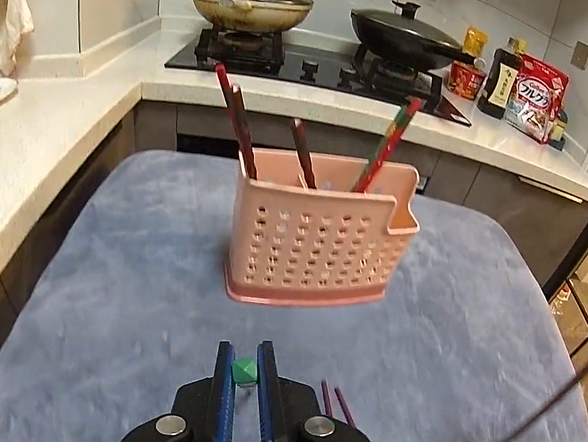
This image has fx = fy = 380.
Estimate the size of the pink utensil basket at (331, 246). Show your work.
Actual span ≈ 15.9 cm
Opposite edges: (315, 306), (332, 155)
Span in pixels = √((332 − 315)² + (306 − 155)²) = 152 px
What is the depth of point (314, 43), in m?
1.100
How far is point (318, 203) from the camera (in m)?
0.308
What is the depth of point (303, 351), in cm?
35.6
